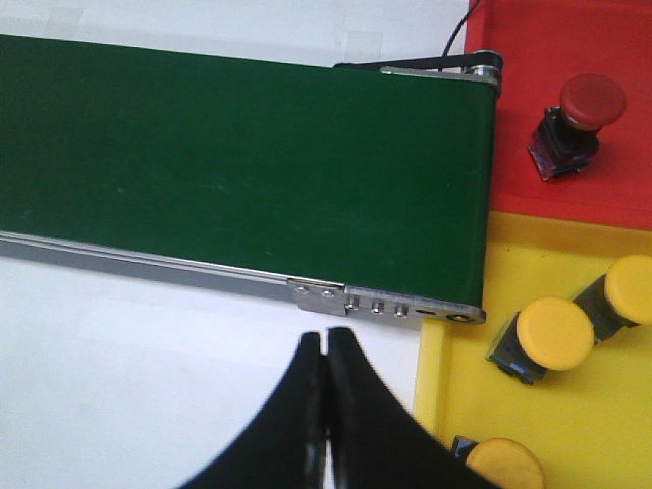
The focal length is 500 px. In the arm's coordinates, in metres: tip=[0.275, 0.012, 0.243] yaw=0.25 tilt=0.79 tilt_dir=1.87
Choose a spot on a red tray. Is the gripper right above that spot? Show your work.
Red tray: at (548, 41)
Where the gripper would land: (355, 432)
Error right in the image ~ 0.174 m
Error up in the image ~ 0.301 m
Image right, in the arm's axes = (cos(yaw), sin(yaw)) = (cos(0.25), sin(0.25)) = (0.969, 0.247)
Image up, in the arm's axes = (-sin(yaw), cos(yaw)) = (-0.247, 0.969)
Move = error right * image right + error up * image up = 0.174 * (0.969, 0.247) + 0.301 * (-0.247, 0.969) = (0.094, 0.335) m
Target = tip + move = (0.275, 0.012) + (0.094, 0.335) = (0.369, 0.347) m
Distance to move = sqrt(0.094**2 + 0.335**2) = 0.348 m
Lined up (within 0.02 m)? 0.348 >= 0.02, so no
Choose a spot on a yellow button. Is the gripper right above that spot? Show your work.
Yellow button: at (553, 326)
Where the gripper would land: (355, 432)
Error right in the image ~ 0.106 m
Error up in the image ~ 0.045 m
Image right, in the arm's axes = (cos(yaw), sin(yaw)) = (cos(0.25), sin(0.25)) = (0.969, 0.247)
Image up, in the arm's axes = (-sin(yaw), cos(yaw)) = (-0.247, 0.969)
Move = error right * image right + error up * image up = 0.106 * (0.969, 0.247) + 0.045 * (-0.247, 0.969) = (0.092, 0.070) m
Target = tip + move = (0.275, 0.012) + (0.092, 0.070) = (0.367, 0.082) m
Distance to move = sqrt(0.092**2 + 0.070**2) = 0.116 m
Lined up (within 0.02 m)? 0.116 >= 0.02, so no
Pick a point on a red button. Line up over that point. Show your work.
Red button: at (592, 97)
Where the gripper would land: (355, 432)
Error right in the image ~ 0.156 m
Error up in the image ~ 0.185 m
Image right, in the arm's axes = (cos(yaw), sin(yaw)) = (cos(0.25), sin(0.25)) = (0.969, 0.247)
Image up, in the arm's axes = (-sin(yaw), cos(yaw)) = (-0.247, 0.969)
Move = error right * image right + error up * image up = 0.156 * (0.969, 0.247) + 0.185 * (-0.247, 0.969) = (0.105, 0.218) m
Target = tip + move = (0.275, 0.012) + (0.105, 0.218) = (0.380, 0.230) m
Distance to move = sqrt(0.105**2 + 0.218**2) = 0.242 m
Lined up already (within 0.02 m)? 0.242 >= 0.02, so no
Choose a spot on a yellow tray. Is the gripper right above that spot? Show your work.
Yellow tray: at (583, 418)
Where the gripper would land: (355, 432)
Error right in the image ~ 0.142 m
Error up in the image ~ 0.005 m
Image right, in the arm's axes = (cos(yaw), sin(yaw)) = (cos(0.25), sin(0.25)) = (0.969, 0.247)
Image up, in the arm's axes = (-sin(yaw), cos(yaw)) = (-0.247, 0.969)
Move = error right * image right + error up * image up = 0.142 * (0.969, 0.247) + 0.005 * (-0.247, 0.969) = (0.136, 0.040) m
Target = tip + move = (0.275, 0.012) + (0.136, 0.040) = (0.411, 0.052) m
Distance to move = sqrt(0.136**2 + 0.040**2) = 0.142 m
Lined up (within 0.02 m)? 0.142 >= 0.02, so no
